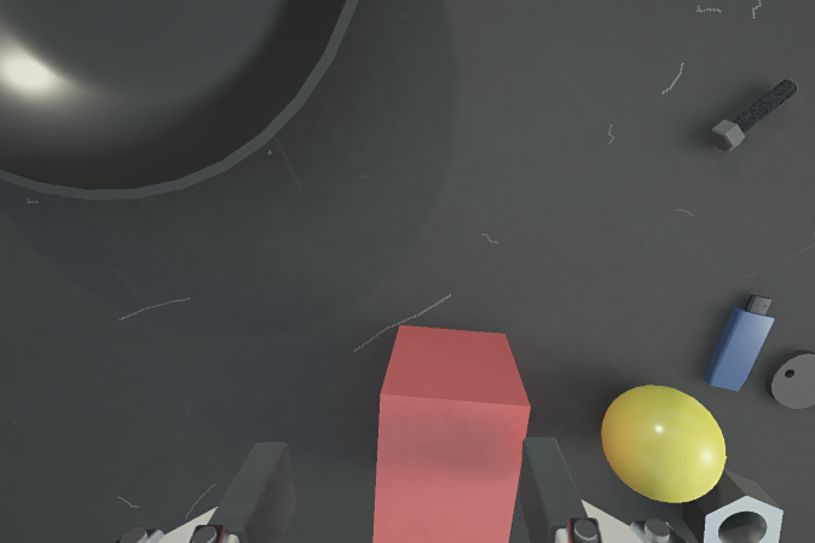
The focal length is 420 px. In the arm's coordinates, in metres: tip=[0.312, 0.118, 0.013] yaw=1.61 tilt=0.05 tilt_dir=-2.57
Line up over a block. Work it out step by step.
Block: pixel (448, 458)
Where the gripper would land: (409, 452)
Offset right in the picture ~ 0.012 m
Offset up in the picture ~ -0.002 m
Picture right, in the arm's axes = (cos(yaw), sin(yaw)) = (cos(1.61), sin(1.61)) = (-0.039, 0.999)
Picture up, in the arm's axes = (-sin(yaw), cos(yaw)) = (-0.999, -0.039)
Move = offset right * picture right + offset up * picture up = 0.012 * (-0.039, 0.999) + (-0.002) * (-0.999, -0.039) = (0.002, 0.012) m
New position = tip + move = (0.312, 0.118) + (0.002, 0.012) = (0.314, 0.130) m
Distance to move = sqrt(0.002**2 + 0.012**2) = 0.012 m
Lined up before the move (within 0.02 m)? 0.012 < 0.02, so yes
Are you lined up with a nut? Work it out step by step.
Nut: pixel (739, 527)
Where the gripper would land: (409, 452)
Offset right in the picture ~ 0.145 m
Offset up in the picture ~ -0.079 m
Picture right, in the arm's axes = (cos(yaw), sin(yaw)) = (cos(1.61), sin(1.61)) = (-0.039, 0.999)
Picture up, in the arm's axes = (-sin(yaw), cos(yaw)) = (-0.999, -0.039)
Move = offset right * picture right + offset up * picture up = 0.145 * (-0.039, 0.999) + (-0.079) * (-0.999, -0.039) = (0.073, 0.148) m
New position = tip + move = (0.312, 0.118) + (0.073, 0.148) = (0.385, 0.266) m
Distance to move = sqrt(0.073**2 + 0.148**2) = 0.165 m
Lined up (within 0.02 m)? 0.165 >= 0.02, so no
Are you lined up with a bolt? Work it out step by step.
Bolt: pixel (750, 116)
Where the gripper would land: (409, 452)
Offset right in the picture ~ 0.119 m
Offset up in the picture ~ 0.099 m
Picture right, in the arm's axes = (cos(yaw), sin(yaw)) = (cos(1.61), sin(1.61)) = (-0.039, 0.999)
Picture up, in the arm's axes = (-sin(yaw), cos(yaw)) = (-0.999, -0.039)
Move = offset right * picture right + offset up * picture up = 0.119 * (-0.039, 0.999) + 0.099 * (-0.999, -0.039) = (-0.104, 0.115) m
New position = tip + move = (0.312, 0.118) + (-0.104, 0.115) = (0.208, 0.233) m
Distance to move = sqrt((-0.104)**2 + 0.115**2) = 0.155 m
Lined up (within 0.02 m)? 0.155 >= 0.02, so no
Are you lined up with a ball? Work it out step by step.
Ball: pixel (663, 444)
Where the gripper would land: (409, 452)
Offset right in the picture ~ 0.087 m
Offset up in the picture ~ -0.010 m
Picture right, in the arm's axes = (cos(yaw), sin(yaw)) = (cos(1.61), sin(1.61)) = (-0.039, 0.999)
Picture up, in the arm's axes = (-sin(yaw), cos(yaw)) = (-0.999, -0.039)
Move = offset right * picture right + offset up * picture up = 0.087 * (-0.039, 0.999) + (-0.010) * (-0.999, -0.039) = (0.007, 0.087) m
New position = tip + move = (0.312, 0.118) + (0.007, 0.087) = (0.319, 0.205) m
Distance to move = sqrt(0.007**2 + 0.087**2) = 0.087 m
Lined up (within 0.02 m)? 0.087 >= 0.02, so no
